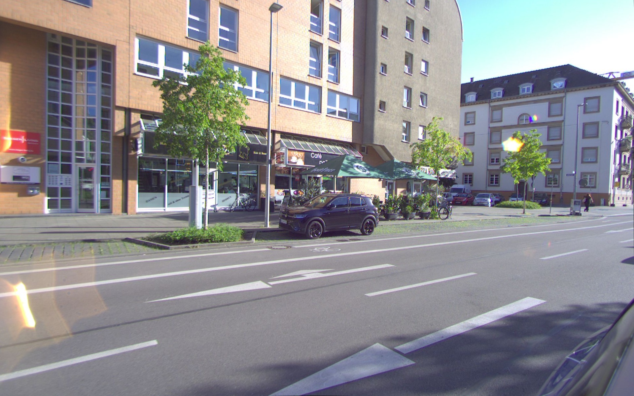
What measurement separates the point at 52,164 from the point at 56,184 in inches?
129

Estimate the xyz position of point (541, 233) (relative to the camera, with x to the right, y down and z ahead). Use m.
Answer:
(9.48, 1.56, 13.58)

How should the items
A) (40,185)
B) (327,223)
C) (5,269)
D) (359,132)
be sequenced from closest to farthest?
(5,269)
(327,223)
(40,185)
(359,132)

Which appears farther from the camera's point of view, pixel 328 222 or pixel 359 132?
pixel 359 132

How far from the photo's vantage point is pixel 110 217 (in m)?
13.7

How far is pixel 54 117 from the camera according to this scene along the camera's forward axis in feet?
50.9

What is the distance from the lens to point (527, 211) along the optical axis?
25857 millimetres

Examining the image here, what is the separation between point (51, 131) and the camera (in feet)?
50.7

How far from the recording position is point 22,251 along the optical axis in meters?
8.12

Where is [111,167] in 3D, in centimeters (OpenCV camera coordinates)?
(-925, -119, 1504)

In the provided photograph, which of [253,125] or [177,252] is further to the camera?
[253,125]

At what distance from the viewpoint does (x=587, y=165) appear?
42895 millimetres

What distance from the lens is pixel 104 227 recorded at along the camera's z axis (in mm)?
11551

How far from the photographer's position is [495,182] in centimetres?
5020

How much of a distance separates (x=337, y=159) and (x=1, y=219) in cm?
1426

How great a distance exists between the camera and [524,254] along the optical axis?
28.2 ft

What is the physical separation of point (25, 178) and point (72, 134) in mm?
2487

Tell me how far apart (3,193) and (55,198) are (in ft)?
5.51

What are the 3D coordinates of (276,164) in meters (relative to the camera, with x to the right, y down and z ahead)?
(-2.28, -1.77, 20.46)

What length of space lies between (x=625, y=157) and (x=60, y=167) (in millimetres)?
64582

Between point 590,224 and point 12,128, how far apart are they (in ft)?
93.8

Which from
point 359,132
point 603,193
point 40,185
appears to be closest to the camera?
point 40,185

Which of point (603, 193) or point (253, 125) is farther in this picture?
point (603, 193)
